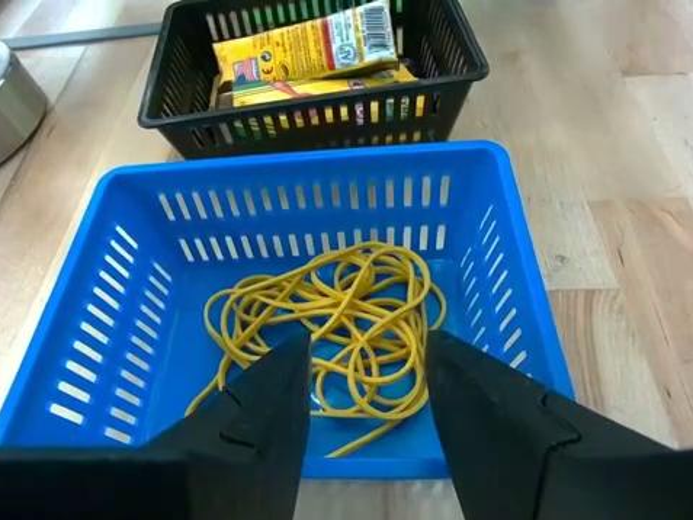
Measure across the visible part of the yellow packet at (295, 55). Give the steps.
True size: about 8.8 cm
Edge pixels: (221, 73), (390, 33)
Size in pixels = sqrt((390 - 221)^2 + (73 - 33)^2) = 174 px
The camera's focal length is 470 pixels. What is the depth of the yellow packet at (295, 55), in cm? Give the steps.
Depth = focal length * true size / size in pixels = 470 * 8.8 / 174 = 23.8 cm
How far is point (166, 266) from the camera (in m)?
0.208
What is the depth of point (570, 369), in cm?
17.6
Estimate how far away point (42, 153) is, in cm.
29.1
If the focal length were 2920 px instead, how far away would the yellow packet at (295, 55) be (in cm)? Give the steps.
Depth = focal length * true size / size in pixels = 2920 * 8.8 / 174 = 147.7 cm
